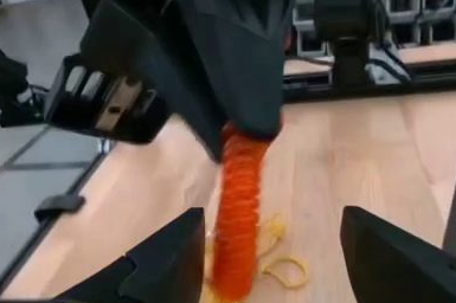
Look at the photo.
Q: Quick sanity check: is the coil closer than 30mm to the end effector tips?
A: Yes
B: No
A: A
